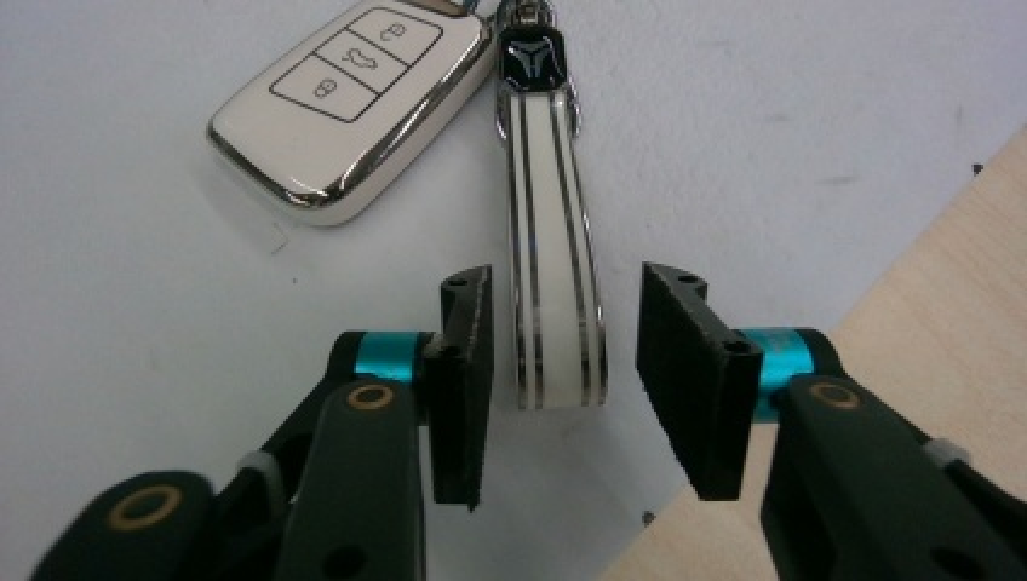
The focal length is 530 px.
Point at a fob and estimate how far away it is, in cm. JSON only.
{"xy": [337, 114], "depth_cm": 11.8}
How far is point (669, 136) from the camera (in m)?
0.137
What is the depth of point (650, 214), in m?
0.131
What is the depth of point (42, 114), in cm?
13.5
